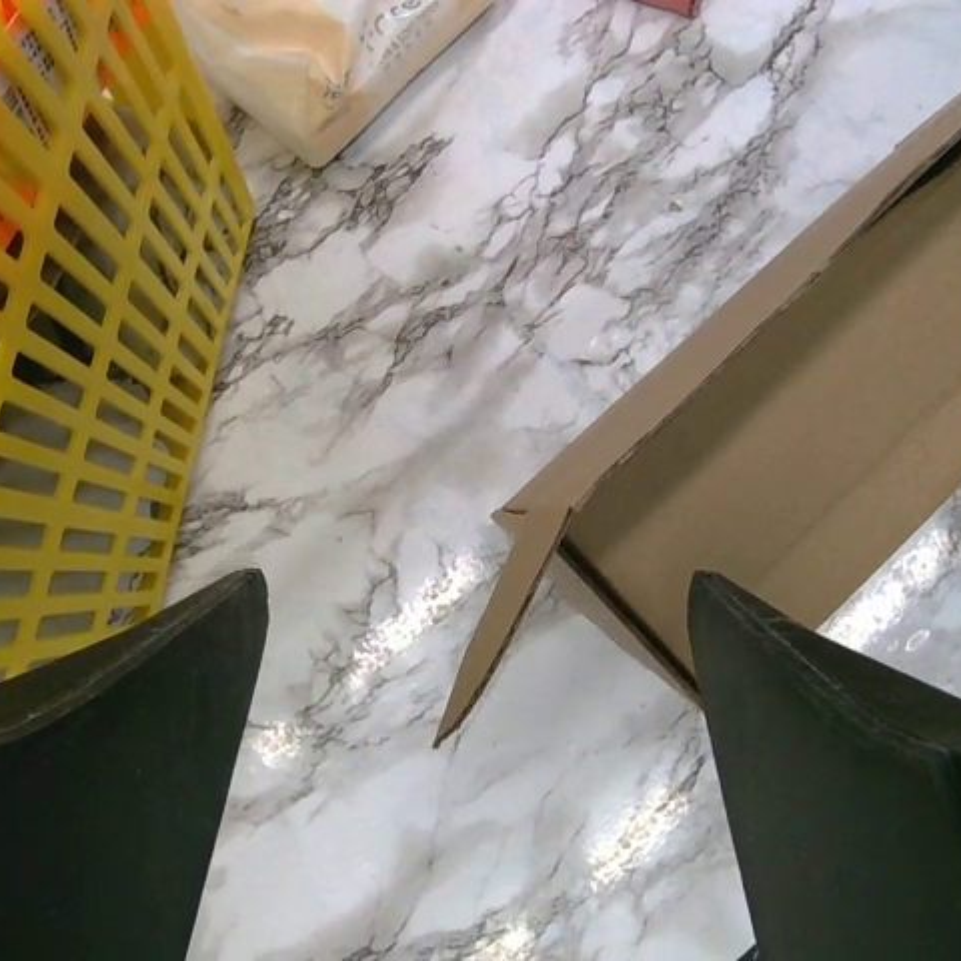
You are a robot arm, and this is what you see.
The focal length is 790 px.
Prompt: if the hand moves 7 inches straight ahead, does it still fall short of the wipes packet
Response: Yes

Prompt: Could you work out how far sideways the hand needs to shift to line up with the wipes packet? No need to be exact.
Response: About 3 inches to the left.

